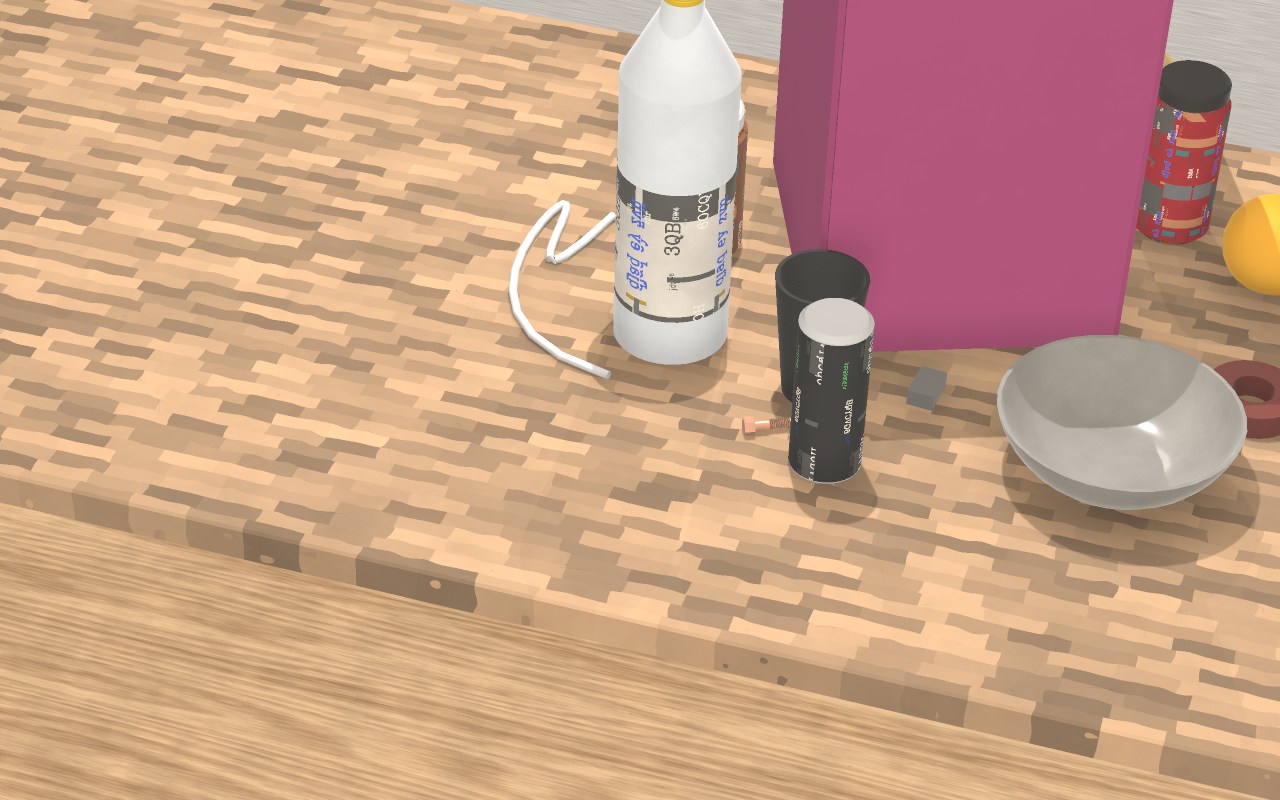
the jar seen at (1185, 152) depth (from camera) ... 2.2 m
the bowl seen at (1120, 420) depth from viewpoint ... 2.1 m
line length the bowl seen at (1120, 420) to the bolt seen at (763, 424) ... 0.3 m
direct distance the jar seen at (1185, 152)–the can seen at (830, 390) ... 0.4 m
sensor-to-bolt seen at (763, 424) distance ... 2.0 m
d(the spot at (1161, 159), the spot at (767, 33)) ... 0.7 m
